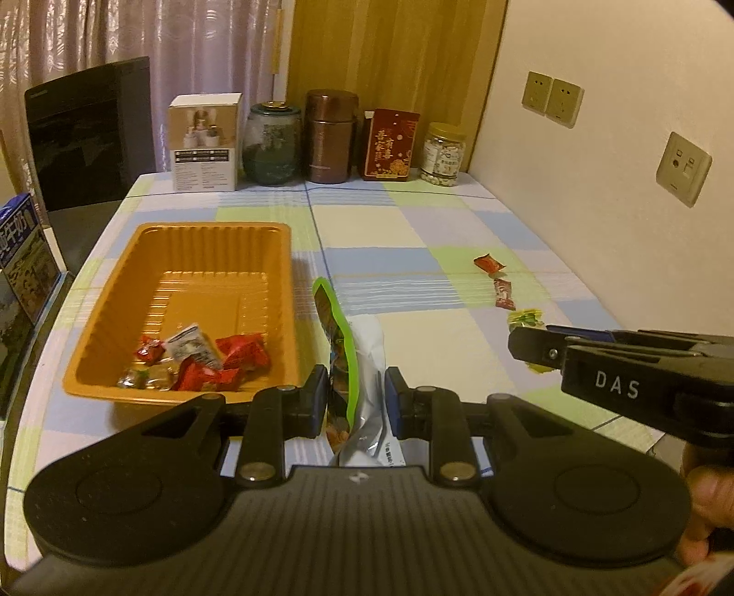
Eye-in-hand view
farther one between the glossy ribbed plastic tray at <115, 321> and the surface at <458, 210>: the surface at <458, 210>
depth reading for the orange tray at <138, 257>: 36.6 cm
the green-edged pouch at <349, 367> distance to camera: 12.6 cm
